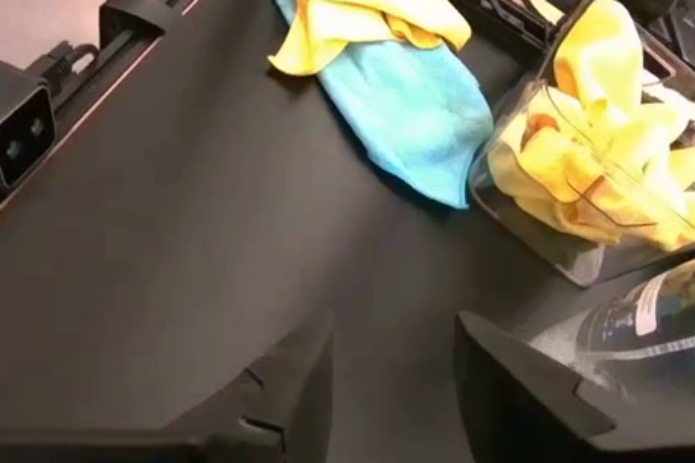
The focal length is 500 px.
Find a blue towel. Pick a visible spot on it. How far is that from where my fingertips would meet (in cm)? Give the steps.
Where the fingertips would meet: pixel (400, 328), depth ≈ 10.9 cm
Blue towel: pixel (404, 93), depth ≈ 42.0 cm
Forward = object depth - fingertip depth = 42.0 - 10.9 = 31.1 cm
Right of the fingertips ≈ 3.4 cm
Down from the fingertips ≈ -14.6 cm
Distance = √(forward² + right² + down²) = √(31.1² + 3.4² + (-14.6)²) = 34.5 cm
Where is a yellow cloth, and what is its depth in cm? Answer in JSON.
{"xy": [365, 3], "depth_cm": 41.9}
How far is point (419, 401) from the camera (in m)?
0.298
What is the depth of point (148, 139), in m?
0.302
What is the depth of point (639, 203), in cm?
34.0
